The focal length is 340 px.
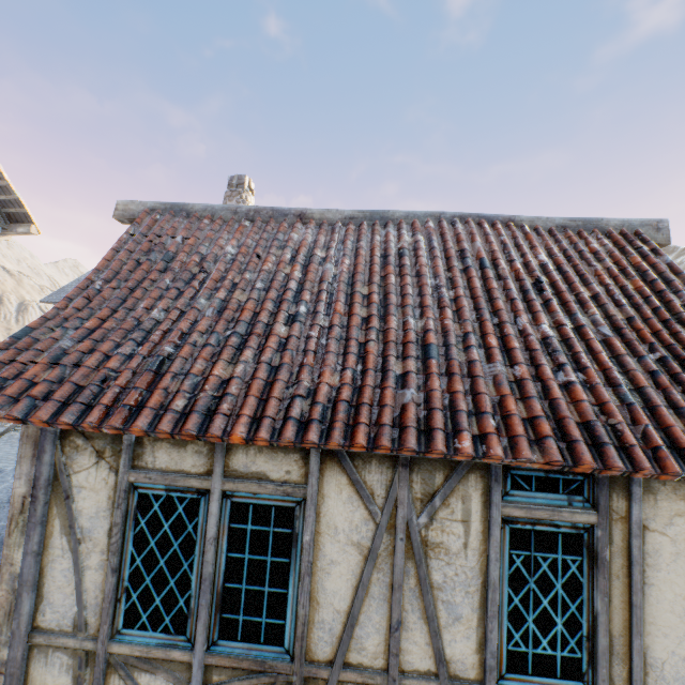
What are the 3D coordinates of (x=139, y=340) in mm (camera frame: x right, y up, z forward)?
(-2077, 16, 3508)

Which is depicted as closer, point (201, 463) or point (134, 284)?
point (201, 463)

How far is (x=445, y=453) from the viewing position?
8.61 ft

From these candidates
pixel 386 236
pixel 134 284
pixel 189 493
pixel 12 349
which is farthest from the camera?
pixel 386 236

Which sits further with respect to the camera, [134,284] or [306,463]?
[134,284]

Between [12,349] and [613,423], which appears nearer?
[613,423]

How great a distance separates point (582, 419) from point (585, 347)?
977 millimetres

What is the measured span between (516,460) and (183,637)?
10.5ft

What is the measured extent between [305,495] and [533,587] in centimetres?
206

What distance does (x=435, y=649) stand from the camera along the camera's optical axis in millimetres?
2846

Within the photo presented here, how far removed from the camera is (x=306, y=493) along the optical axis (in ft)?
9.87

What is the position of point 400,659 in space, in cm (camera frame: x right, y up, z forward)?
(49, -267, 288)

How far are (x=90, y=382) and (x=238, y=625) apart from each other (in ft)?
8.16

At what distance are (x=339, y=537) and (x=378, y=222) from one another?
427cm

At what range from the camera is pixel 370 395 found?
2998 millimetres

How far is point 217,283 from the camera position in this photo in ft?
14.1

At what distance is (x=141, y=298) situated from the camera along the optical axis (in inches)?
161

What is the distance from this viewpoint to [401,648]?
289 cm

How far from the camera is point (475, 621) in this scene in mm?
2879

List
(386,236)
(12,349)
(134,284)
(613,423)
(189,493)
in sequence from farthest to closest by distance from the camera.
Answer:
(386,236) → (134,284) → (12,349) → (189,493) → (613,423)

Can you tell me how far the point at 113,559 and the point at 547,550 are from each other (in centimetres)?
377

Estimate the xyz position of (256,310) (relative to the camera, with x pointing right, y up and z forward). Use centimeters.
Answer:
(-98, 36, 389)

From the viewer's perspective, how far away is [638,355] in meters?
3.34
